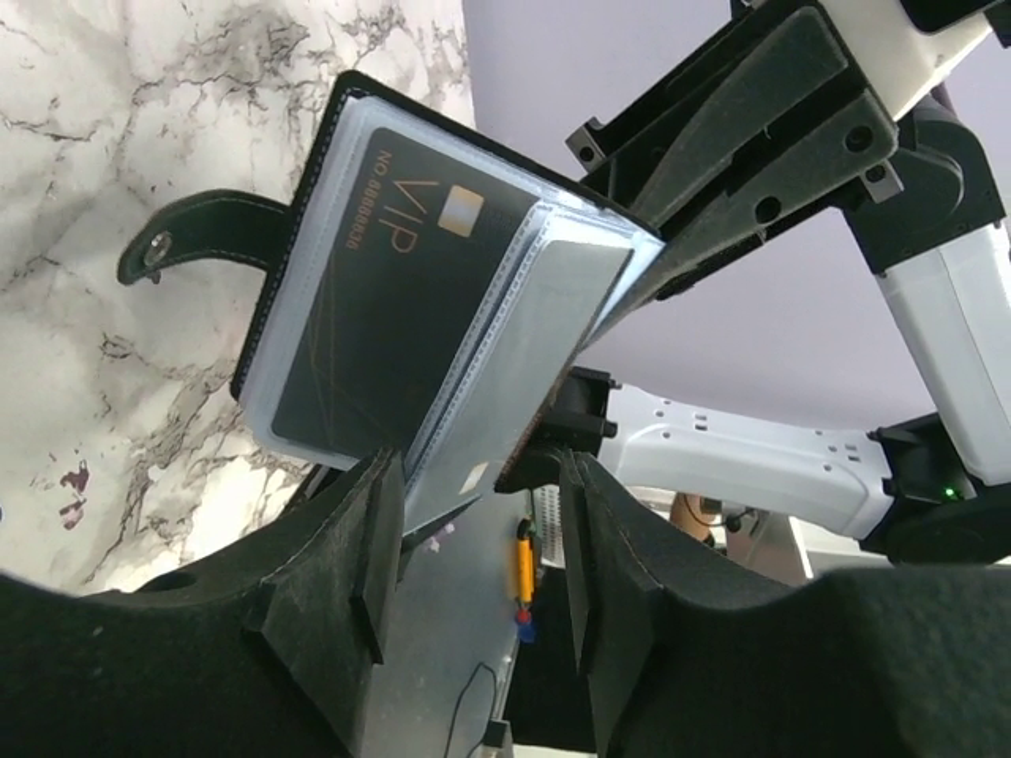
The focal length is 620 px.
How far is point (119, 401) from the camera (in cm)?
21.8
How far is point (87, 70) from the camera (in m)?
0.20
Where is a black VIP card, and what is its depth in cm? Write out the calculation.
Position in the image: (430, 225)
Edge pixels: (328, 451), (457, 161)
Size in pixels = √((457 − 328)² + (451 − 161)²) = 317 px
Physical size ≈ 8.2 cm
Distance from the camera = focal length × physical size ÷ size in pixels = 620 × 8.2 ÷ 317 = 16.0 cm
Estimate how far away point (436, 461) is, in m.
0.17
